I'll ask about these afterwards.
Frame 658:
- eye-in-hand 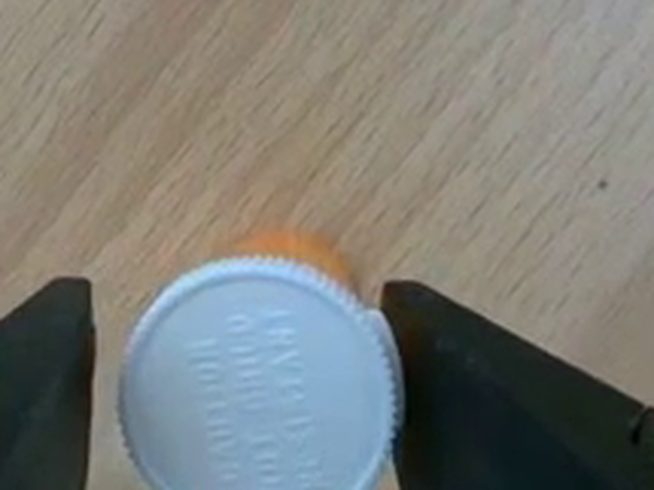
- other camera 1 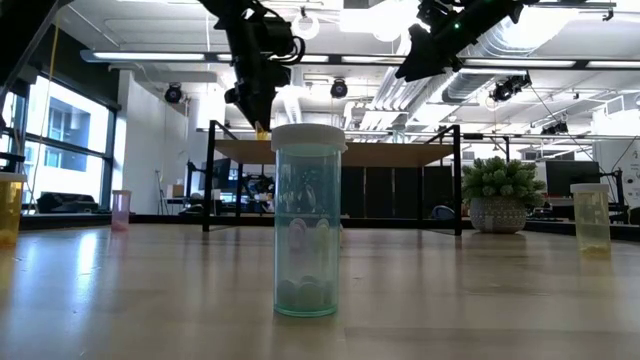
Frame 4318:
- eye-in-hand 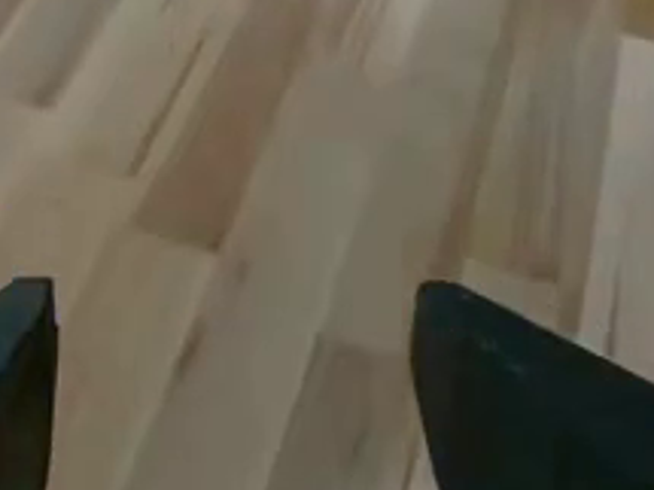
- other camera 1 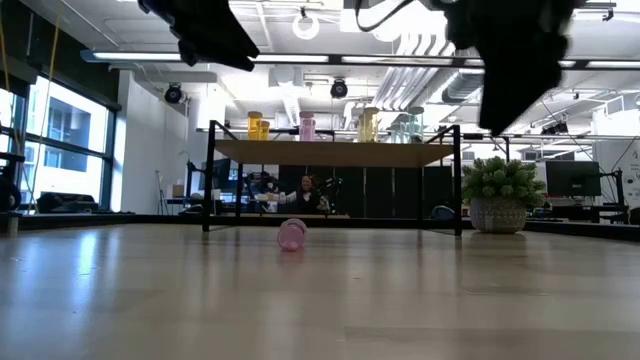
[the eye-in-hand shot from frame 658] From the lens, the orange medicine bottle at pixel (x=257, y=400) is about 3.4in away.
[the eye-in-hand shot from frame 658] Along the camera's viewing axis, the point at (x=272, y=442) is 3.4in out.
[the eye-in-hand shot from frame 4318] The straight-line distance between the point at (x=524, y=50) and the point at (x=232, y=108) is 5.4in.
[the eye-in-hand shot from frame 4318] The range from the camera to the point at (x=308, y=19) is 17.9in.
